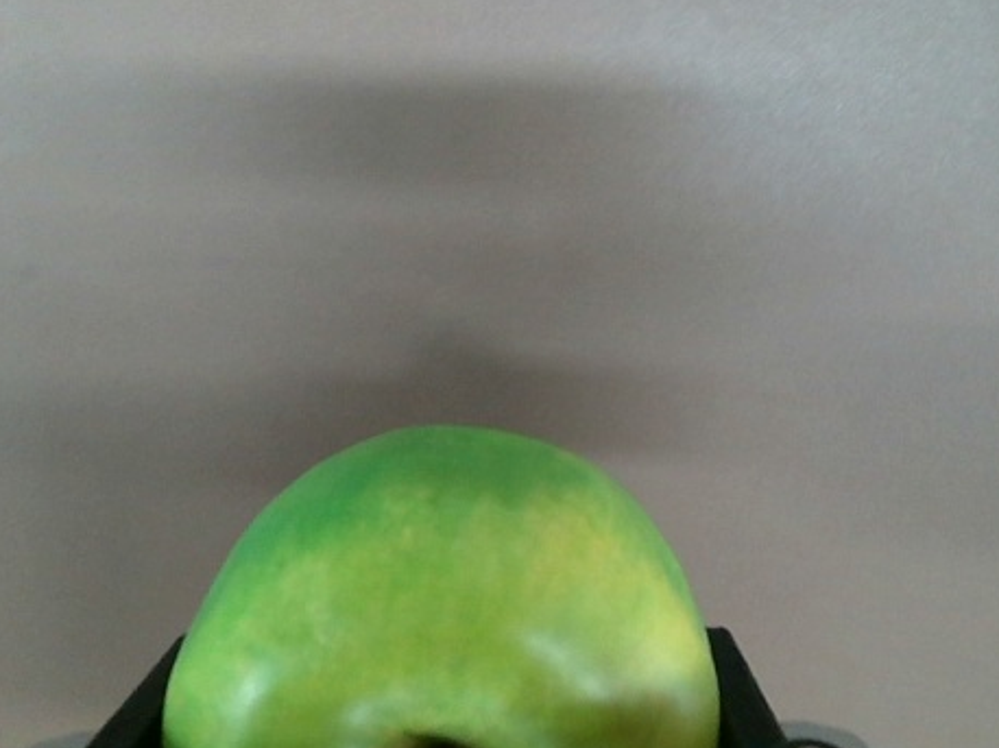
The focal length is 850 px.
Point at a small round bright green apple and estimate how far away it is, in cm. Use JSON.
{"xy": [446, 657], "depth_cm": 10.4}
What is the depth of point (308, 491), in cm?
12.1
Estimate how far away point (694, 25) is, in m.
0.259
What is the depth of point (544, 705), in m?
0.104
